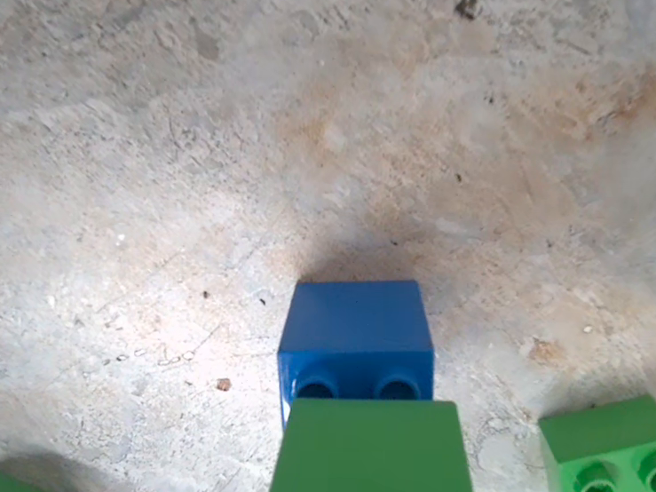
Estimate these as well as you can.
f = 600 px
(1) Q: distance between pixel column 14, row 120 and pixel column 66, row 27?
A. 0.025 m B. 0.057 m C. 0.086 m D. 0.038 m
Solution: A. 0.025 m
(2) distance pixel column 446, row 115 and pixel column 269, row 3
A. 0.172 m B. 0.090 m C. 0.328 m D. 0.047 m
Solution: D. 0.047 m
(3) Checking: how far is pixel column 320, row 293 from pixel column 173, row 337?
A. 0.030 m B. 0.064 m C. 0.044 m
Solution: C. 0.044 m
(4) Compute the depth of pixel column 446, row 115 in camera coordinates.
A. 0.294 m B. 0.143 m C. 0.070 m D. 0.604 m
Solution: B. 0.143 m
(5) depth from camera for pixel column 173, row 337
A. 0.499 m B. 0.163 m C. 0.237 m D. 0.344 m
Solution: B. 0.163 m
